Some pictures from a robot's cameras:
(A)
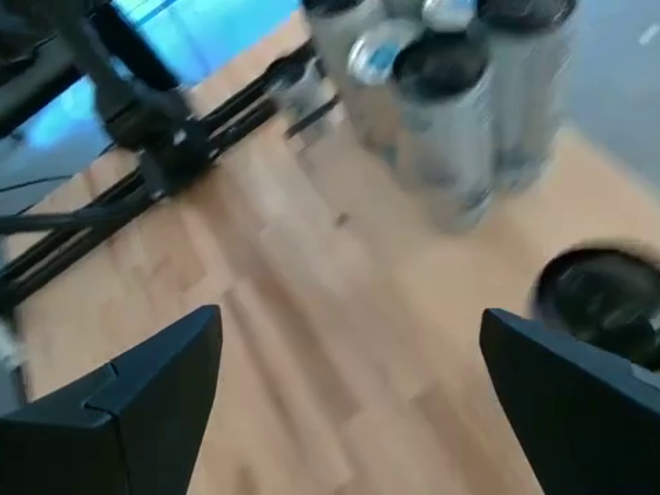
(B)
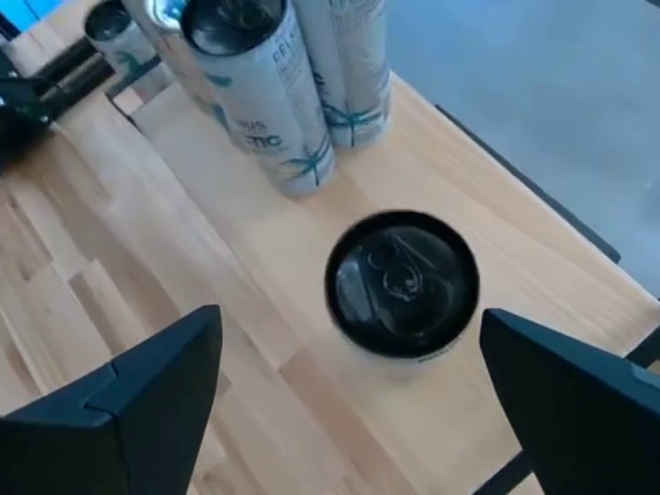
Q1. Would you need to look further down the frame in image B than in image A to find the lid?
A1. Yes.

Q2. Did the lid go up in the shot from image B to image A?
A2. Yes.

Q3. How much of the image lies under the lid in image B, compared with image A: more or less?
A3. Less.

